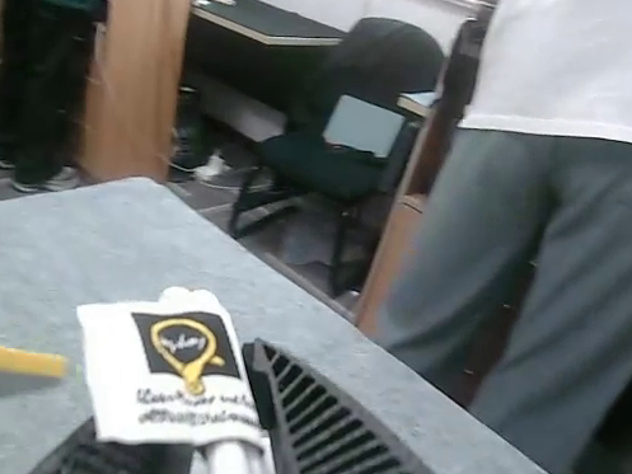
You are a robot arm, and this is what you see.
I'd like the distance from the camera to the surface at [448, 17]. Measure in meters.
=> ~2.179 m
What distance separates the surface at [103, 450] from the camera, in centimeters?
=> ~9.0 cm
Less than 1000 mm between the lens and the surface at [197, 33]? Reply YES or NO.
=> NO
